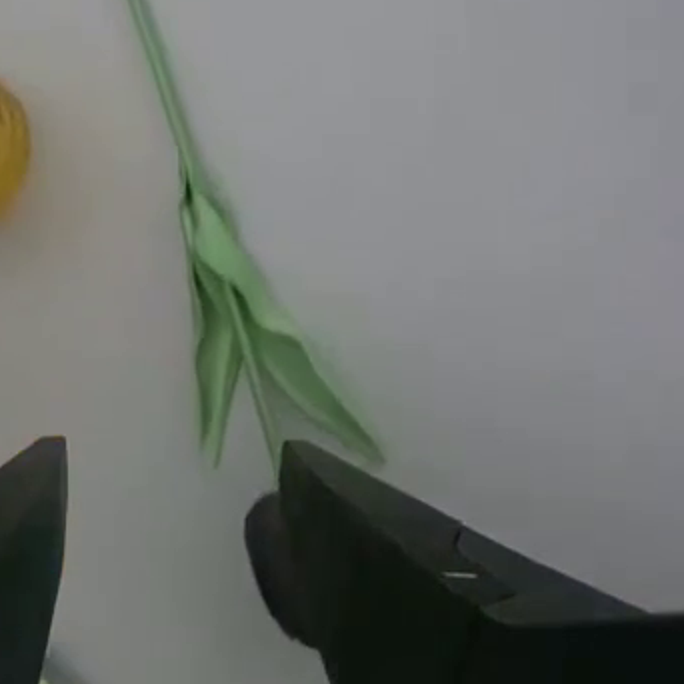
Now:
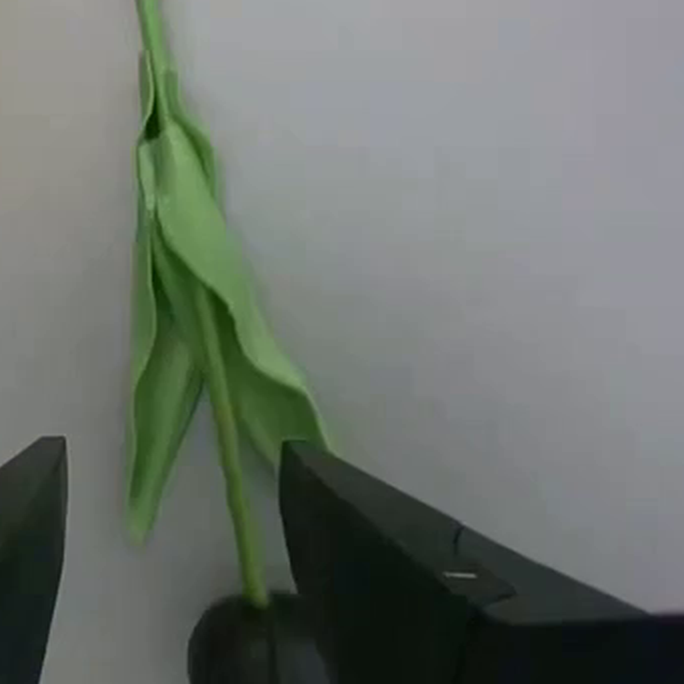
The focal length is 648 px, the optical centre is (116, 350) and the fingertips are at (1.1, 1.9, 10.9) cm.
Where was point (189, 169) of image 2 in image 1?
[211, 217]
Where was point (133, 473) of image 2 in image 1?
[201, 416]
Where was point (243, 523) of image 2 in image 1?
[275, 454]
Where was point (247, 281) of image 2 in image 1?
[258, 281]
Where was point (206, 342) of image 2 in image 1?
[236, 321]
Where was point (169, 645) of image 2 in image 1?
[231, 526]
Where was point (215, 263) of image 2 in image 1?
[233, 269]
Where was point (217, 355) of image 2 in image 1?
[242, 329]
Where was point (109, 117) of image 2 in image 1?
[166, 208]
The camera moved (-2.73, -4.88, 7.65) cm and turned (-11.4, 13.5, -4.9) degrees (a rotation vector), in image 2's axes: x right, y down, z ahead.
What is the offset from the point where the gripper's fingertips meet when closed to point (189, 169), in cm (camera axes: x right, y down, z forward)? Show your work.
Same point in image 1: (211, 217)
Lens distortion: small
Corrected for the turn = (211, 217) rotated by (11.4, -13.5, 4.9) degrees = (76, 79)
Disparity in x = 76 - 189 = -113 px
Pixels from centre = 76 - 116 = -40 px
Depth = (focal length × move right - pixels from centre × move ahead) / disparity = (648 × (-2.73) - (-40) × 7.65) / (-113) = (-1769.04 - (-306)) / (-113) = -1463.04 / (-113) = 12.9 cm
Right of the camera = (x - centre x) × depth / focal length = (189 - 116) × 12.9 / 648 = 1.5 cm
Down from the camera = (y - centre y) × depth / focal length = (169 - 350) × 12.9 / 648 = -3.6 cm
Offset = (right, down, depth) - fingertips = (1.5, -3.6, 12.9) - (1.1, 1.9, 10.9) = (0.4, -5.5, 2.0) cm
Is that point where the fingertips would close? no
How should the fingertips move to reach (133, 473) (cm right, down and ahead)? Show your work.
Same point in image 1: (201, 416)
Lens distortion: small
Corrected for the turn = (201, 416) rotated by (11.4, -13.5, 4.9) degrees = (47, 287)
Disparity in y = 287 - 473 = -186 px
Pixels from centre = 287 - 350 = -63 px
Depth = (focal length × move down - pixels from centre × move ahead) / disparity = (648 × (-4.88) - (-63) × 7.65) / (-186) = (-3162.24 - (-481.95)) / (-186) = -2680.29 / (-186) = 14.4 cm
Right of the camera = (x - centre x) × depth / focal length = (133 - 116) × 14.4 / 648 = 0.4 cm
Down from the camera = (y - centre y) × depth / focal length = (473 - 350) × 14.4 / 648 = 2.7 cm
Offset = (right, down, depth) - fingertips = (0.4, 2.7, 14.4) - (1.1, 1.9, 10.9) = (-0.7, 0.8, 3.5) cm
Is that point where the fingertips would close? no
